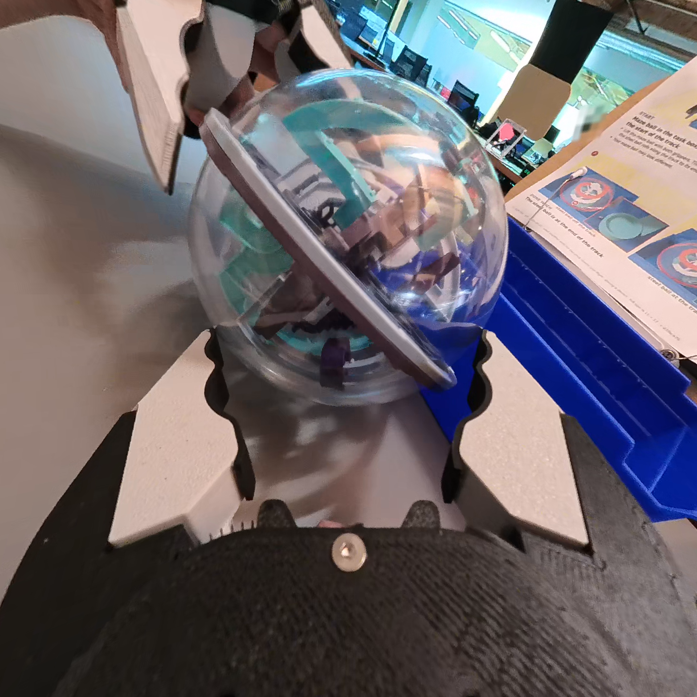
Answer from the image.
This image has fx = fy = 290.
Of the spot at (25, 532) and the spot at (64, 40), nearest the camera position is the spot at (25, 532).
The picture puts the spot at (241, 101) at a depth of 0.192 m.
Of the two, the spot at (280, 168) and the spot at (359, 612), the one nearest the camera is the spot at (359, 612).
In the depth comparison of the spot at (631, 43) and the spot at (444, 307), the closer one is the spot at (444, 307).
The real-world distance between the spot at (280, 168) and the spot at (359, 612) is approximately 0.113 m.
